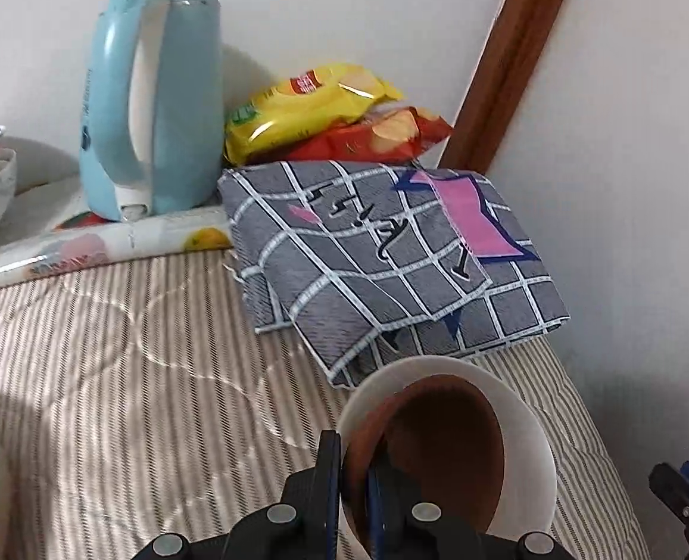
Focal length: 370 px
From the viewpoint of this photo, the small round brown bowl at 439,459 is 118 millimeters away.
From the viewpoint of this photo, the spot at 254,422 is 199 millimeters away.
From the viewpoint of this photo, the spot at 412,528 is 63 millimeters away.
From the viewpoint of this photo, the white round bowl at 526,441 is 169 millimeters away.
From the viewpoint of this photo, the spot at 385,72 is 435 millimeters away.
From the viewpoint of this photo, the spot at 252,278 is 244 millimeters away.
